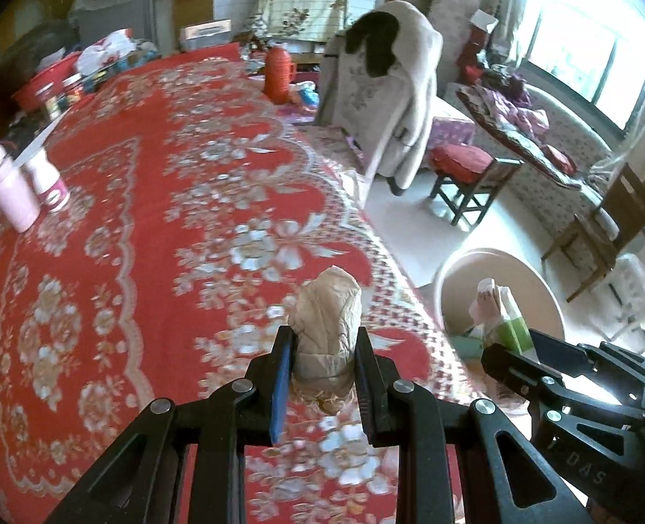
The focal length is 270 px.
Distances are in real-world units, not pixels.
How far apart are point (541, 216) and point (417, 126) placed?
171.9 centimetres

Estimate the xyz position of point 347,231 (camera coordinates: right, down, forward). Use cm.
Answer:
(2.7, -3.2, 29.0)

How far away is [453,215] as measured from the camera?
1494mm

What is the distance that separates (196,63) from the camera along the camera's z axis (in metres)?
0.59

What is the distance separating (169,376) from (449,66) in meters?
3.52

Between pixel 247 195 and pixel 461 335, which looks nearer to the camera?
pixel 247 195

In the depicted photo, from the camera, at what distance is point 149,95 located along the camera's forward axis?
508mm

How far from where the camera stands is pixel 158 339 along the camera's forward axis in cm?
19.8

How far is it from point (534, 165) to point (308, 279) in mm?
2196

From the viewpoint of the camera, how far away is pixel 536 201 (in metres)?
1.60

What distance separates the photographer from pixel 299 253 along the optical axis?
26.6 cm

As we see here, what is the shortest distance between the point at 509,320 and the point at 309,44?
3.06m

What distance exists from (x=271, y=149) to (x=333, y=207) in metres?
0.15

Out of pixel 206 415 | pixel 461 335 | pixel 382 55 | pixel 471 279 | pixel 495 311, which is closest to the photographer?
pixel 206 415

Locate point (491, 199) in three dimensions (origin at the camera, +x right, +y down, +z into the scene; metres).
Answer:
(0.986, -0.369, 1.340)

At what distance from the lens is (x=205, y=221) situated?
27.9 centimetres

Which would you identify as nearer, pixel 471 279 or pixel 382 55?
pixel 471 279

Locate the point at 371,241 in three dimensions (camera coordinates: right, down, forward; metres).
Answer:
(0.052, -0.022, 0.285)

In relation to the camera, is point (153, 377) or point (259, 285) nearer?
point (153, 377)

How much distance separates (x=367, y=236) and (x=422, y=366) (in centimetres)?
14.6

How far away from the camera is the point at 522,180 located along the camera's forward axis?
1.67 meters

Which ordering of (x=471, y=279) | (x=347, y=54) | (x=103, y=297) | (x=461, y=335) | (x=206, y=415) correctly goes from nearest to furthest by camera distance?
1. (x=206, y=415)
2. (x=103, y=297)
3. (x=471, y=279)
4. (x=461, y=335)
5. (x=347, y=54)

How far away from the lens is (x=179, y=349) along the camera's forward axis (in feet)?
0.64
